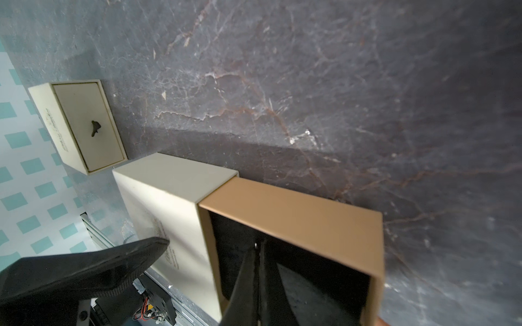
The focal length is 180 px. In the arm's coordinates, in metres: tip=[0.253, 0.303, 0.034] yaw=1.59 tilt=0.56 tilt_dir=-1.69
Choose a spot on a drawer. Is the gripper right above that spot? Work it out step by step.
Drawer: pixel (73, 107)
Spot straight below the gripper: (279, 230)
Offset right in the image: about -0.186 m
Offset up in the image: about 0.060 m
Image right, in the arm's axes = (cos(yaw), sin(yaw)) = (cos(1.59), sin(1.59)) = (-0.019, 1.000)
Image up, in the arm's axes = (-sin(yaw), cos(yaw)) = (-1.000, -0.019)
Move = offset right * image right + offset up * image up = -0.186 * (-0.019, 1.000) + 0.060 * (-1.000, -0.019) = (-0.056, -0.187) m
New position = tip + move = (0.253, 0.303) + (-0.056, -0.187) = (0.197, 0.116) m
Distance to move = sqrt((-0.056)^2 + (-0.187)^2) = 0.195 m
Lined up (within 0.02 m)? 0.195 >= 0.02, so no
